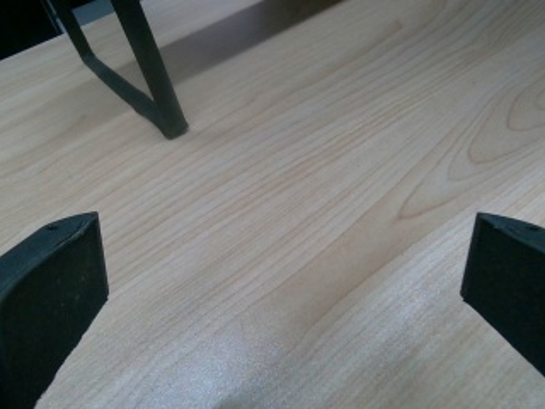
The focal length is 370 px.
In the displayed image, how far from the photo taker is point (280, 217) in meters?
0.182

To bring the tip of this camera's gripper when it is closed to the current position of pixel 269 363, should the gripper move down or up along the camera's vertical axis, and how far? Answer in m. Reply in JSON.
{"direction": "down", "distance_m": 0.050}

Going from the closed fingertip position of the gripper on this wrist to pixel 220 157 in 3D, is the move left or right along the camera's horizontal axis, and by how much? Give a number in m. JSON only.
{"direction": "left", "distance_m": 0.033}

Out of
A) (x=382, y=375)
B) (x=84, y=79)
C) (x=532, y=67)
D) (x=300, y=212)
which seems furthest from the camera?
(x=84, y=79)

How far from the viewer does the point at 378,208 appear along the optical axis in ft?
0.581

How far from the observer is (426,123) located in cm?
21.7

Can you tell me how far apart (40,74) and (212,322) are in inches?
13.37

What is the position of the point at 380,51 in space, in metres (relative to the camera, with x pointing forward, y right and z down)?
(0.284, 0.081, -0.115)

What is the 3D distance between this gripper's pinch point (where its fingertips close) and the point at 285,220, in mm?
67

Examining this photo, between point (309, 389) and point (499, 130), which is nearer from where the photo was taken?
point (309, 389)

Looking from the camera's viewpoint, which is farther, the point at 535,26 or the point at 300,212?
the point at 535,26

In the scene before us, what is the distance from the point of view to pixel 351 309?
14.5 centimetres

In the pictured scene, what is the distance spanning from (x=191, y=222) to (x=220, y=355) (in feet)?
0.238

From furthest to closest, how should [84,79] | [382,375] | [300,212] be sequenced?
[84,79], [300,212], [382,375]

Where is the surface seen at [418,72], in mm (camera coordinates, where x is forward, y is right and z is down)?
(257, 98, -89)

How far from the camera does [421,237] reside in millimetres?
163

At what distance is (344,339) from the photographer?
0.137m

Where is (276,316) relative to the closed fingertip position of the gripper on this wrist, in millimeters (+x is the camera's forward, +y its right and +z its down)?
(33, 0, 36)

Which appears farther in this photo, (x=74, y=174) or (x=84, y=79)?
(x=84, y=79)

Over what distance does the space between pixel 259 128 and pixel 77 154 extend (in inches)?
5.03

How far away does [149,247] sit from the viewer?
0.181 m

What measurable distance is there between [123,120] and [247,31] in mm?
158

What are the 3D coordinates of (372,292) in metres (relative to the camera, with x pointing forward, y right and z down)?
(0.148, 0.039, 0.035)

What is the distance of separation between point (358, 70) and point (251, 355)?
0.215 m

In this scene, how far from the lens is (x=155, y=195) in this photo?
0.207m

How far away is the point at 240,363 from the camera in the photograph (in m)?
0.135

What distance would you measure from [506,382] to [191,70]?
0.953 feet
